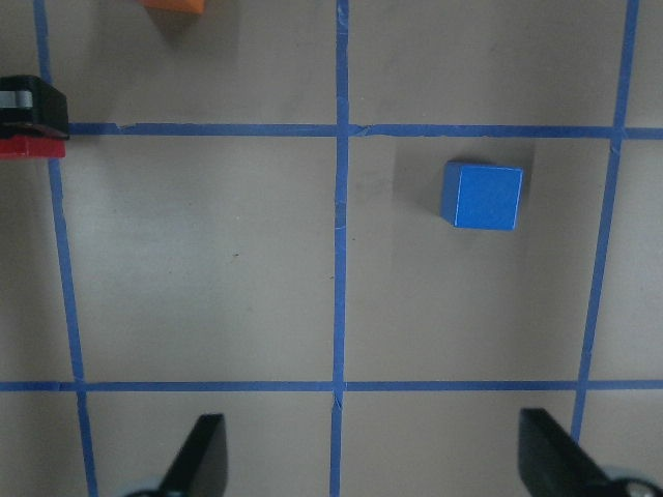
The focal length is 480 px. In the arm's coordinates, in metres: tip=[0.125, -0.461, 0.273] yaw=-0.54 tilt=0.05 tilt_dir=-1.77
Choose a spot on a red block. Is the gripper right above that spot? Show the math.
Red block: at (19, 147)
Going straight down, the gripper lands at: (341, 262)
Gap right in the image ≈ -0.228 m
Gap up in the image ≈ 0.105 m
Image right, in the arm's axes = (cos(yaw), sin(yaw)) = (cos(-0.54), sin(-0.54)) = (0.858, -0.514)
Image up, in the arm's axes = (-sin(yaw), cos(yaw)) = (0.514, 0.858)
Move = gap right · image right + gap up · image up = -0.228 · (0.858, -0.514) + 0.105 · (0.514, 0.858) = (-0.142, 0.207) m
Target = tip + move = (0.125, -0.461) + (-0.142, 0.207) = (-0.017, -0.254) m
Length of the move = √((-0.142)² + 0.207²) = 0.251 m
Lined up (within 0.02 m)? 0.251 ≥ 0.02, so no
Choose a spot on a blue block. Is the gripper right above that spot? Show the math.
Blue block: at (480, 192)
Going straight down, the gripper lands at: (341, 262)
Gap right in the image ≈ 0.107 m
Gap up in the image ≈ 0.064 m
Image right, in the arm's axes = (cos(yaw), sin(yaw)) = (cos(-0.54), sin(-0.54)) = (0.858, -0.514)
Image up, in the arm's axes = (-sin(yaw), cos(yaw)) = (0.514, 0.858)
Move = gap right · image right + gap up · image up = 0.107 · (0.858, -0.514) + 0.064 · (0.514, 0.858) = (0.125, 0.000) m
Target = tip + move = (0.125, -0.461) + (0.125, 0.000) = (0.250, -0.461) m
Length of the move = √(0.125² + 0.000²) = 0.125 m
Lined up (within 0.02 m)? 0.125 ≥ 0.02, so no
